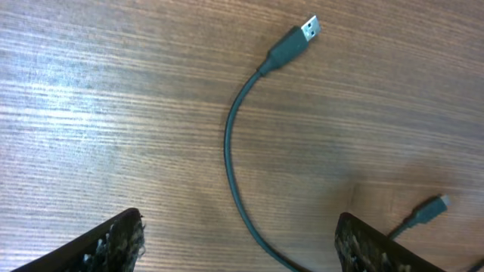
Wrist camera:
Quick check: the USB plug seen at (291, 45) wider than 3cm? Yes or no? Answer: No
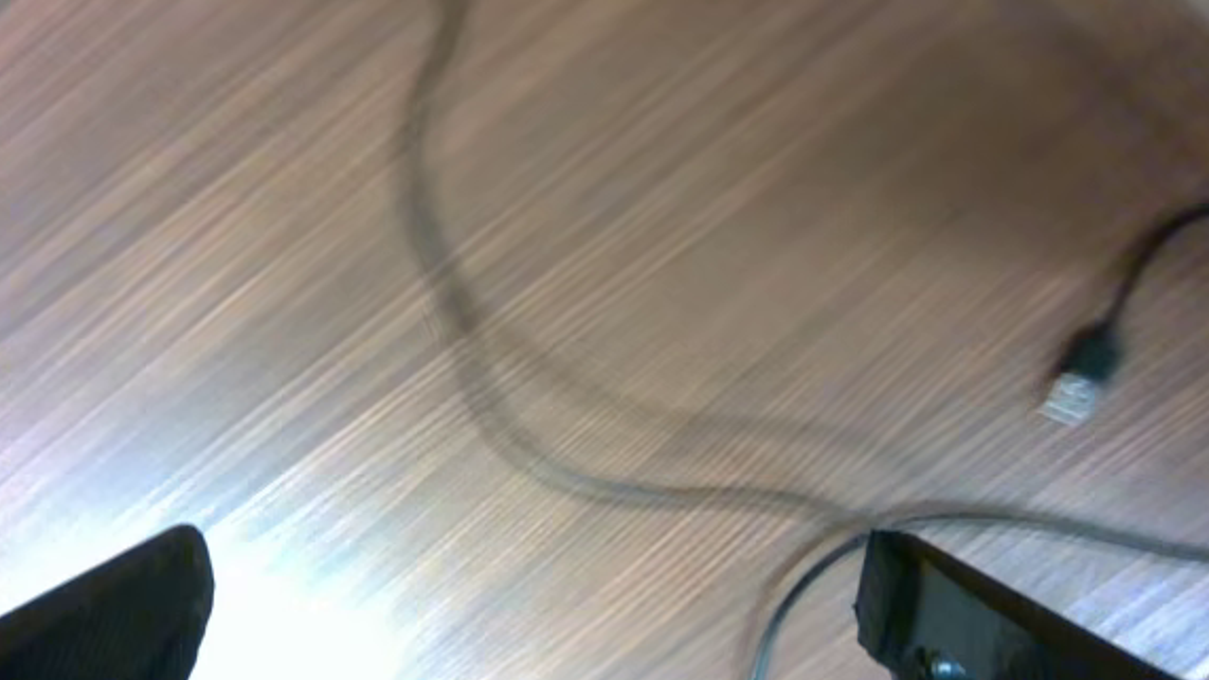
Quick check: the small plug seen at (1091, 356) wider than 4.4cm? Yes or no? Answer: No
